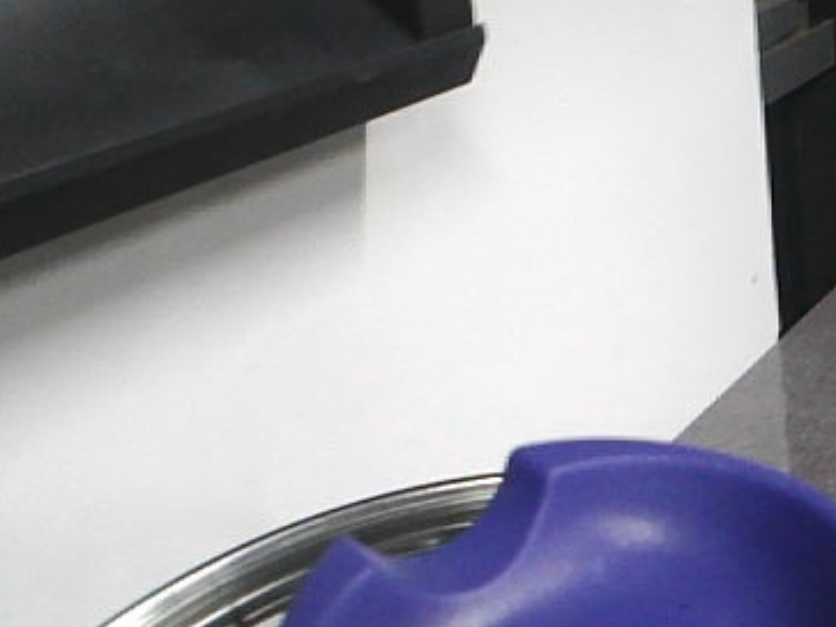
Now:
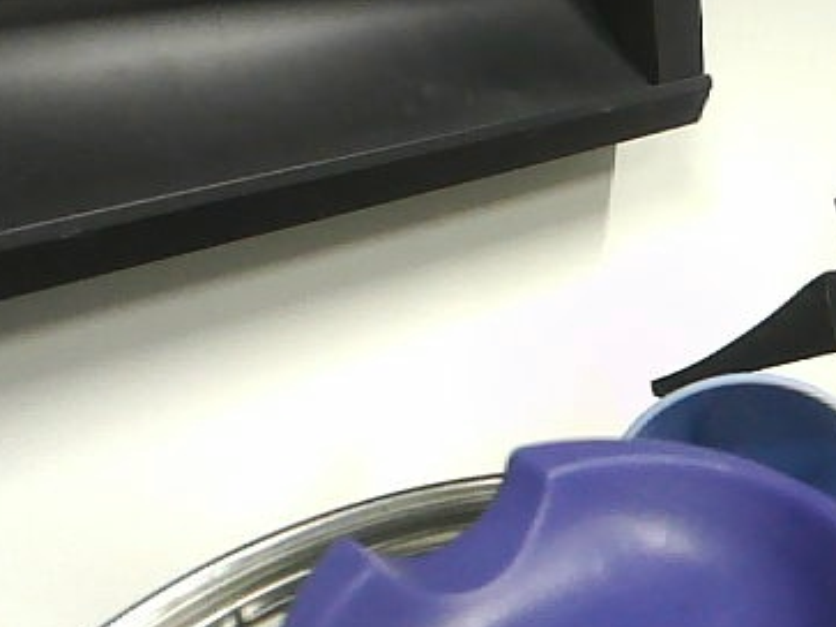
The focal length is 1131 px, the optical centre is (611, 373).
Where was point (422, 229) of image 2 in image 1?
[130, 241]
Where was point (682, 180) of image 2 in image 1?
[447, 146]
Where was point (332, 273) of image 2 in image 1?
[10, 314]
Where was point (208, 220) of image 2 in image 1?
out of view
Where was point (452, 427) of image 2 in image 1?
[197, 482]
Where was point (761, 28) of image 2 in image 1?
out of view
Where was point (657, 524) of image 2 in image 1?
moved
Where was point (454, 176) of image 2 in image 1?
[174, 184]
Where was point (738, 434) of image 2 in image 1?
hidden
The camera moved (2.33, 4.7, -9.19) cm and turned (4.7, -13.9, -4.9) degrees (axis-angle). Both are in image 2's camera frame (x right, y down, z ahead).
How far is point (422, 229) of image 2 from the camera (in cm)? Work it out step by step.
In image 1: (130, 241)
Lens distortion: small
Corrected for the turn = (130, 241) rotated by (-4.7, 13.9, 4.9) degrees = (439, 314)
Parallax in y = 314 − 229 = 85 px
Pixels from centre = 314 − 373 = -59 px
Depth = (focal length × move down − pixels from centre × move ahead) / parallax = (1131 × 4.7 − (-59) × (-9.19)) / 85 = (5315.7 − 542.21) / 85 = 4773.49 / 85 = 56.2 cm
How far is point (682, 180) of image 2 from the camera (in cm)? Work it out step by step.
In image 1: (447, 146)
Lens distortion: small
Corrected for the turn = (447, 146) rotated by (-4.7, 13.9, 4.9) degrees = (739, 241)
Parallax in y = 241 − 180 = 61 px
Pixels from centre = 241 − 373 = -132 px
Depth = (focal length × move down − pixels from centre × move ahead) / parallax = (1131 × 4.7 − (-132) × (-9.19)) / 61 = (5315.7 − 1213.08) / 61 = 4102.62 / 61 = 67.3 cm
